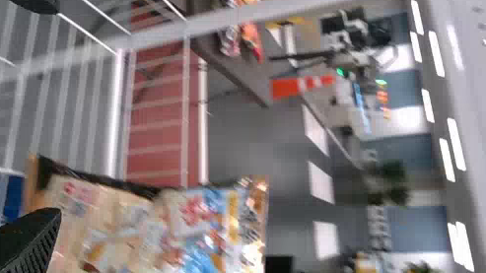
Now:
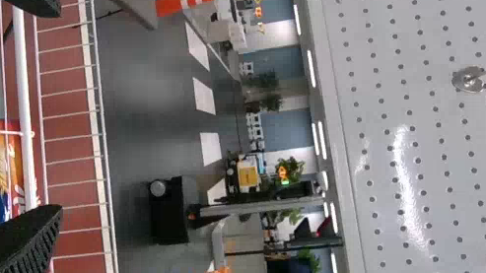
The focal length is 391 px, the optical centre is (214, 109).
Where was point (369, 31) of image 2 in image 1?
out of view
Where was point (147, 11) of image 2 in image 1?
[260, 87]
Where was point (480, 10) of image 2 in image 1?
out of view
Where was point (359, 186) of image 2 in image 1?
out of view
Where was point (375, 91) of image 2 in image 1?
out of view
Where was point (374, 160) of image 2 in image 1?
out of view
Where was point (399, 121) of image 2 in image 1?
out of view
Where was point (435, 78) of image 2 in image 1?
out of view
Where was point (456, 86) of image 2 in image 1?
out of view
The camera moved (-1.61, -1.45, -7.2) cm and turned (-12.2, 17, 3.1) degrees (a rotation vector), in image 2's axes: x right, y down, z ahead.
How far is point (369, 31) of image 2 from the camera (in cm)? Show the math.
In image 1: out of view, so can't triangulate
Estimated depth ≈ 39.1 cm
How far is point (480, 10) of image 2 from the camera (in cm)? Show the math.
In image 1: out of view, so can't triangulate
Estimated depth ≈ 37.5 cm
